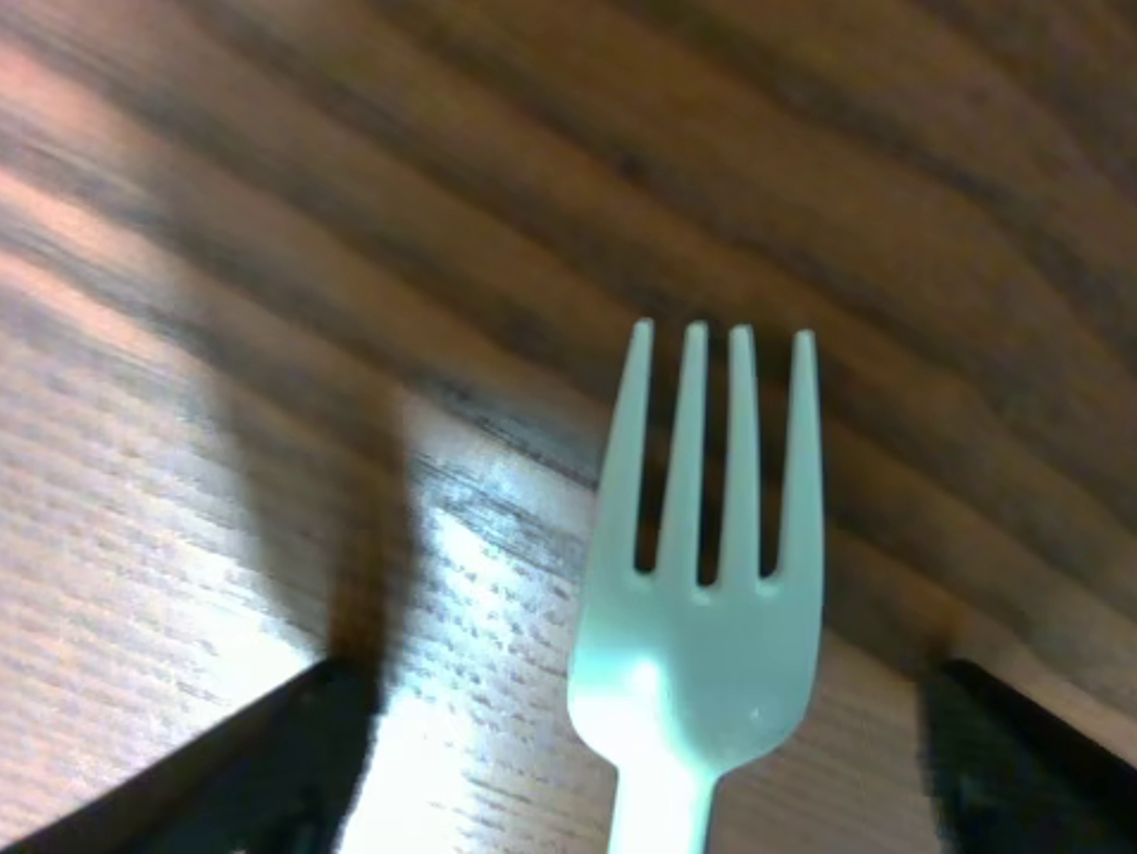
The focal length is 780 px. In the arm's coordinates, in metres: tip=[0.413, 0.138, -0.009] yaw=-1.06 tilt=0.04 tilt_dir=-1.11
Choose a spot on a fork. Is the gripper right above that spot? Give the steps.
Fork: at (697, 604)
Spot straight below the gripper: (629, 701)
Gap right in the picture ≈ 0.007 m
Gap up in the picture ≈ 0.023 m
Picture right, in the arm's axes = (cos(yaw), sin(yaw)) = (cos(-1.06), sin(-1.06)) = (0.489, -0.872)
Picture up, in the arm's axes = (-sin(yaw), cos(yaw)) = (0.872, 0.489)
Move = gap right × picture right + gap up × picture up = 0.007 × (0.489, -0.872) + 0.023 × (0.872, 0.489) = (0.023, 0.005) m
New position = tip + move = (0.413, 0.138) + (0.023, 0.005) = (0.436, 0.143) m
Distance to move = √(0.023² + 0.005²) = 0.024 m
Lined up (within 0.02 m)? 0.024 ≥ 0.02, so no
